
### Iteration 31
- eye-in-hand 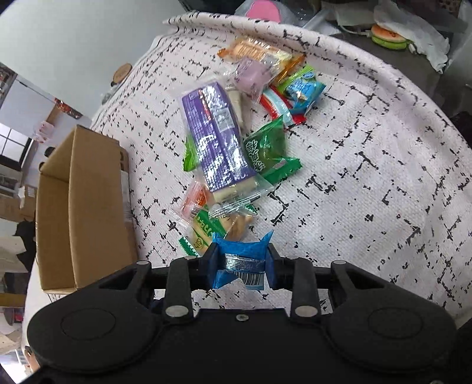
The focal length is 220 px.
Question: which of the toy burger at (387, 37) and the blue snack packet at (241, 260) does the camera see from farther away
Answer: The toy burger

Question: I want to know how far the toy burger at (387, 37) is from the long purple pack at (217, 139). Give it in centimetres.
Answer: 28.6 centimeters

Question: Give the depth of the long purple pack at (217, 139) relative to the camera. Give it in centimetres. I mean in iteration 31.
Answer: 18.8 centimeters


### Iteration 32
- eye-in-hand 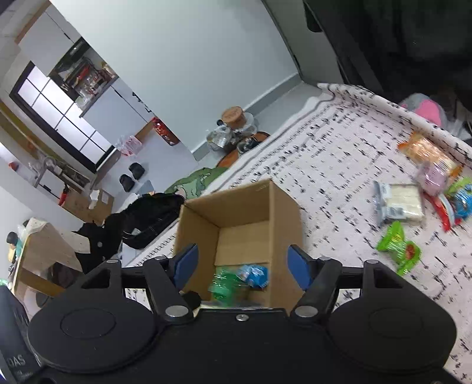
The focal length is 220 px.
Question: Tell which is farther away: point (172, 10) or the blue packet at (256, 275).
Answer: Point (172, 10)

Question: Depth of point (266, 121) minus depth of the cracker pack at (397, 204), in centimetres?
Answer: 106.7 centimeters

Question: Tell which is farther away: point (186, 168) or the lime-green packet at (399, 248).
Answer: Point (186, 168)


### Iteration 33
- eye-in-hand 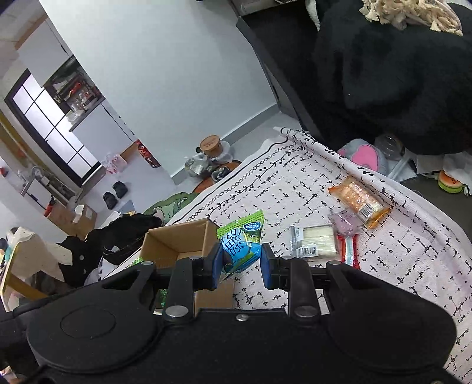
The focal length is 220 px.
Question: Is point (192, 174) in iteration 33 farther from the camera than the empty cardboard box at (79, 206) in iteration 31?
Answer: Yes


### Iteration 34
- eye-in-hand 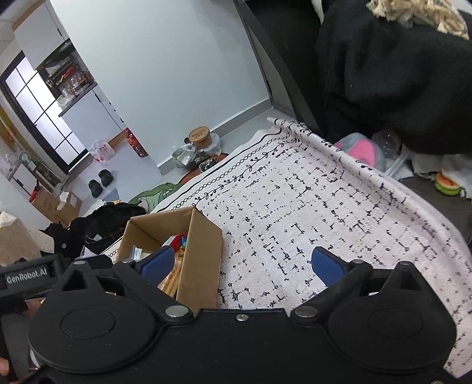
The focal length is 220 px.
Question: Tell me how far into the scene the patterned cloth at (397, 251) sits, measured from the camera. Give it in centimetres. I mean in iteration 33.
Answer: 24.7 centimeters

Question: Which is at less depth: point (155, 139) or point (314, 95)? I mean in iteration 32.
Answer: Point (314, 95)

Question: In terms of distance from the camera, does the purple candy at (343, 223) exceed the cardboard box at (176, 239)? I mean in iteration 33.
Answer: No

